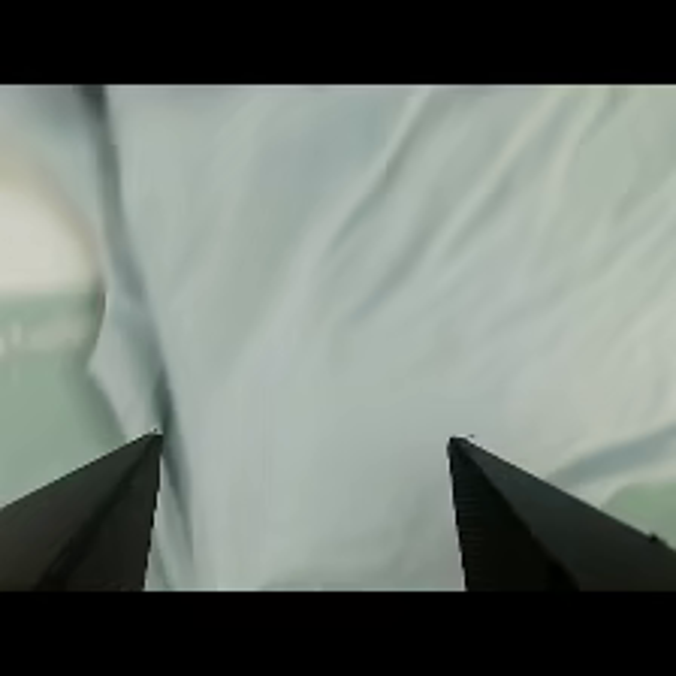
Between the spot at (430, 282) and the spot at (511, 294), how far is it (centimeters)? A rough figure will do. Digits only.

4

Roughly how far is the spot at (161, 336) from the spot at (387, 526) in the actual scene (centimeters)? A rough figure will do. Digits only.

16

What is the depth value of the spot at (366, 430) (centimeters)? A rough figure will do. Digits only.

33

Does the spot at (161, 336) lie farther from the camera than the spot at (511, 294)? Answer yes or no.

no

For the spot at (245, 200) and the spot at (430, 282), whose distance to the camera is larger?

spot at (430, 282)

